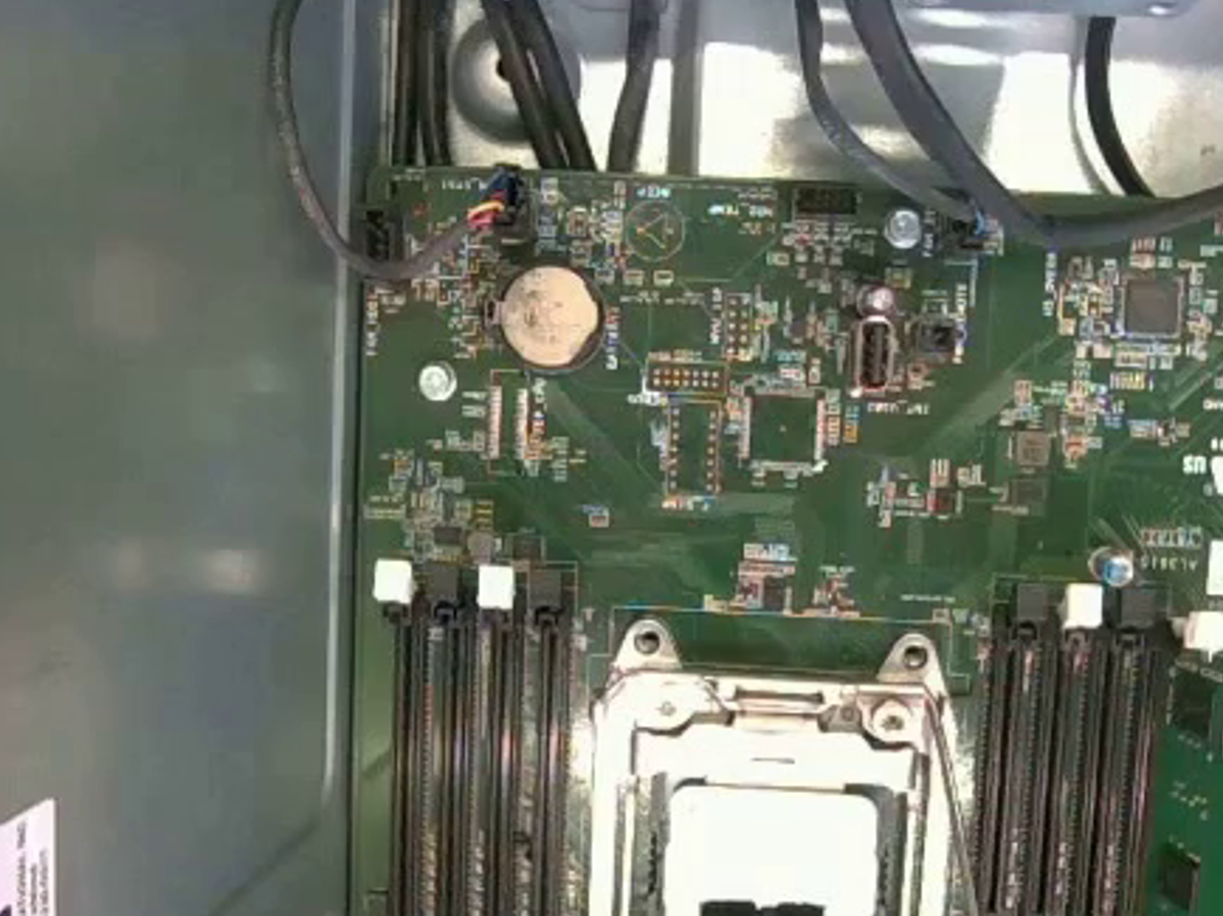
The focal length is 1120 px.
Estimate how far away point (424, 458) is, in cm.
23.4
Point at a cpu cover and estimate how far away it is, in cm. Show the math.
Pixel: (765, 722)
Opposite edges: (592, 818), (946, 831)
Span in the image = sqrt((946 - 592)^2 + (831 - 818)^2) = 354 px
True span ≈ 7.5 cm
Depth = focal length * true span / span in the image = 1120 * 7.5 / 354 = 23.7 cm
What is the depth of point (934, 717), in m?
0.229
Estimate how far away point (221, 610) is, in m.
0.182
